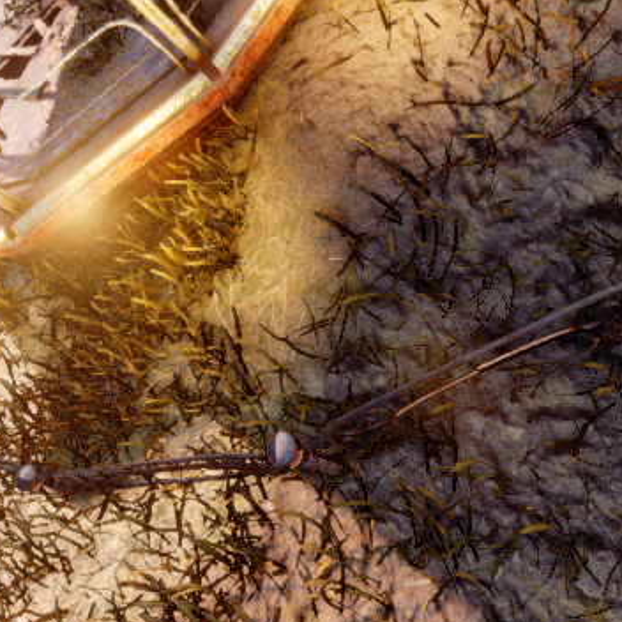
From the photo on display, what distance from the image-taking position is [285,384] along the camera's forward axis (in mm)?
3801

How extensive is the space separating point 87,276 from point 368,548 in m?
3.24

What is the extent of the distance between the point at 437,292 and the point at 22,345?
13.5ft

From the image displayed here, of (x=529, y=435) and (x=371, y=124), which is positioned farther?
(x=371, y=124)

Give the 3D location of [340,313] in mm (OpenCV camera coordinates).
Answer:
(167, -13, 3605)

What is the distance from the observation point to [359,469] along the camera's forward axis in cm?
338

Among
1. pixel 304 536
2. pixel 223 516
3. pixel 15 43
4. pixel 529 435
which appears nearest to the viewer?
pixel 529 435

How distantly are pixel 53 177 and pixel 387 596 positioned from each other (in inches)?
142

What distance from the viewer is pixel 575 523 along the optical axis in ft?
9.41

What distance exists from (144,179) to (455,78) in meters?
2.65

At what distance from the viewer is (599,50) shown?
9.23 ft

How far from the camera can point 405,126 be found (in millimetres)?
3311

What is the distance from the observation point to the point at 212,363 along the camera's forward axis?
4.25 m

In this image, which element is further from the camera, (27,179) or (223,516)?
(27,179)

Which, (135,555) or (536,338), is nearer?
(536,338)

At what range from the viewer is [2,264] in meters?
5.76

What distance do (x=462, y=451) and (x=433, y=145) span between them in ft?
5.40

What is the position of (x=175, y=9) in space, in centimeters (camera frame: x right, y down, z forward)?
(-88, -196, 334)

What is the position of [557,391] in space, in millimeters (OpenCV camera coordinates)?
(1188, 357, 2997)

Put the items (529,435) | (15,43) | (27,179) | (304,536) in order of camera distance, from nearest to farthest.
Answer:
(529,435), (304,536), (27,179), (15,43)

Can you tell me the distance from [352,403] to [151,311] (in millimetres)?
1886

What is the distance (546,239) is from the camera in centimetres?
297

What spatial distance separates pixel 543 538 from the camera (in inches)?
114
